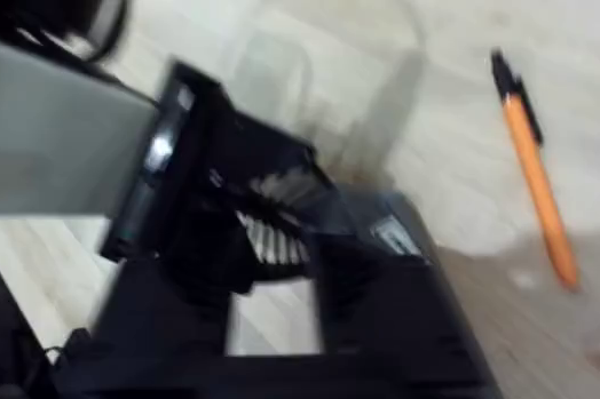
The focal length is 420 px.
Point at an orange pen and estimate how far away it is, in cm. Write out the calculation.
Location: (514, 102)
Endpoints: (498, 50), (575, 290)
Span in the image = sqrt((575 - 498)^2 + (290 - 50)^2) = 252 px
Actual span: about 15.1 cm
Depth = focal length * actual span / span in the image = 420 * 15.1 / 252 = 25.2 cm
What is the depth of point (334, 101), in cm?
32.9
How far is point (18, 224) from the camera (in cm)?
54.7
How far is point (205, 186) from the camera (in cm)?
20.7
